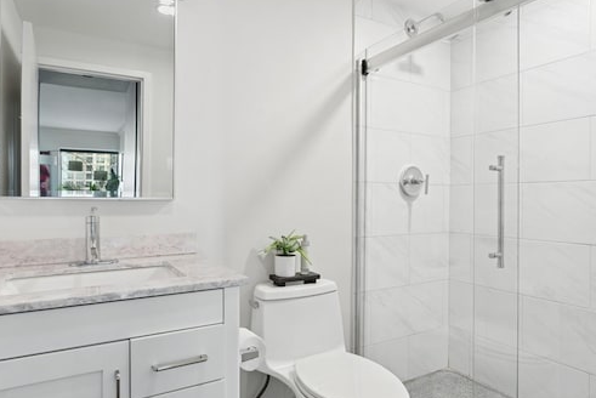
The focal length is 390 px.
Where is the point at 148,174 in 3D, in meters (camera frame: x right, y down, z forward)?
(-0.62, -0.10, 1.62)

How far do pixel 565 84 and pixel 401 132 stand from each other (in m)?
0.76

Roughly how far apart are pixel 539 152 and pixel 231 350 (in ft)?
5.50

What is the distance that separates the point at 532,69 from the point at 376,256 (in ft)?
3.82

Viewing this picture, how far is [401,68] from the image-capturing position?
2.16 m

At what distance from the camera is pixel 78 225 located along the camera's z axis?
4.87 ft

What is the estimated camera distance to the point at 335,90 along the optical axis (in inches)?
83.1

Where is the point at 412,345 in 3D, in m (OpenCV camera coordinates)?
(0.64, 0.82, 2.21)

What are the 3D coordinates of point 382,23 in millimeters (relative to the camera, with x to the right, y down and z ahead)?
(483, -1003, 2291)

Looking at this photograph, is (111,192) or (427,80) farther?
(427,80)

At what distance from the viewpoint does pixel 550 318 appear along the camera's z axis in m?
1.88

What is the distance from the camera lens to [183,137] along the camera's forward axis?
1692 millimetres

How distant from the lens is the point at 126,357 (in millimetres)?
1063

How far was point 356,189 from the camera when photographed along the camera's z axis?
2.18 m

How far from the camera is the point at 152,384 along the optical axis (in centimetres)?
110

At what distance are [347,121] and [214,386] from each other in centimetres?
147

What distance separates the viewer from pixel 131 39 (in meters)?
1.60

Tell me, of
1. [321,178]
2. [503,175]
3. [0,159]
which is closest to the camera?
[0,159]

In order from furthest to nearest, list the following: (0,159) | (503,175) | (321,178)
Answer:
(321,178), (503,175), (0,159)

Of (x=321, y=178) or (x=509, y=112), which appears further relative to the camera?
(x=321, y=178)

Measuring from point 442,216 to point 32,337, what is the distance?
1.97 meters

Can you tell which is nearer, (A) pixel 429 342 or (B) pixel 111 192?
(B) pixel 111 192

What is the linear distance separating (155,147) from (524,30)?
1613mm
